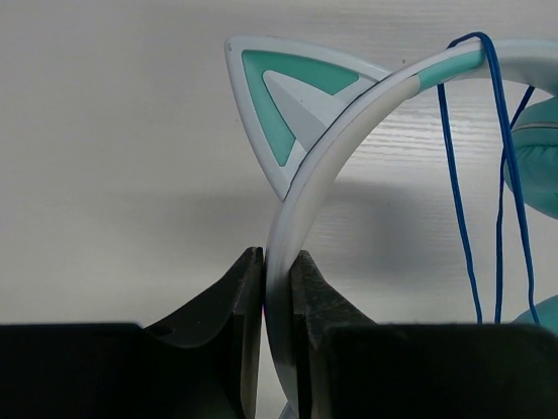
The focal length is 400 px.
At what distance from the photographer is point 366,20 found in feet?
0.965

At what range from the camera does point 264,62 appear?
4.91 inches

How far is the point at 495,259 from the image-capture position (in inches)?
11.54

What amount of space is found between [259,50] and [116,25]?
0.214 meters

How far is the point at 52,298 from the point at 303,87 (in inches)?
9.90

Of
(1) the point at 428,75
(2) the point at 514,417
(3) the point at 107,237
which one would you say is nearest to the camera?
(2) the point at 514,417

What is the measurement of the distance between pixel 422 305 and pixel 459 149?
0.396 feet

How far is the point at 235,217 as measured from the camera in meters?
0.288

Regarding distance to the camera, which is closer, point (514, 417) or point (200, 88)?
point (514, 417)

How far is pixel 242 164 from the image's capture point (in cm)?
28.9

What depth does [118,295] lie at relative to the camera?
0.931 ft

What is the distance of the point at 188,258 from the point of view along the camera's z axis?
0.286m

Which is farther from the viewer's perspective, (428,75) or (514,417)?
(428,75)

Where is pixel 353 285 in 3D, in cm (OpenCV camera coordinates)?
(5.5, 5.6, 28.9)

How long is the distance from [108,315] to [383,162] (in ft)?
0.747

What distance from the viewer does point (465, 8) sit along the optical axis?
297mm

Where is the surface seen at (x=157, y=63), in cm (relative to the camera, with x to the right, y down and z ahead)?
(-8.8, -10.5, 28.9)

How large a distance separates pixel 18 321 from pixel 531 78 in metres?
0.332

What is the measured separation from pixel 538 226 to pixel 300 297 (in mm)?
278

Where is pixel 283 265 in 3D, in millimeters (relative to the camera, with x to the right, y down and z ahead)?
(2, 18, 127)

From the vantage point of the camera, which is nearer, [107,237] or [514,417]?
[514,417]

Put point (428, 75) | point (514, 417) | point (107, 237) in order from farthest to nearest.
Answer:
point (107, 237) → point (428, 75) → point (514, 417)

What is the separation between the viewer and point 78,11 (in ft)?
0.944
